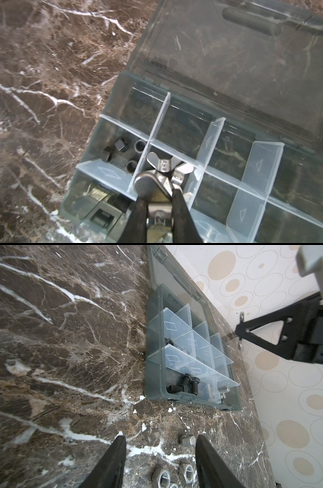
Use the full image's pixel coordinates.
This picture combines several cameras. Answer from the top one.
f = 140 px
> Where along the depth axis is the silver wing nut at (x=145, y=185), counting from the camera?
8.9 centimeters
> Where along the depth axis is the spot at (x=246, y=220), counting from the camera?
16.9 centimeters
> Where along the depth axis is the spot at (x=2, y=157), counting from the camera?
24.2 centimeters
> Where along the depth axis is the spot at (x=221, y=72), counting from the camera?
22.8 centimeters
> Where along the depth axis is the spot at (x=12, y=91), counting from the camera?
25.2 centimeters
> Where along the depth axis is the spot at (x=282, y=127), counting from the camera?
21.3 centimeters
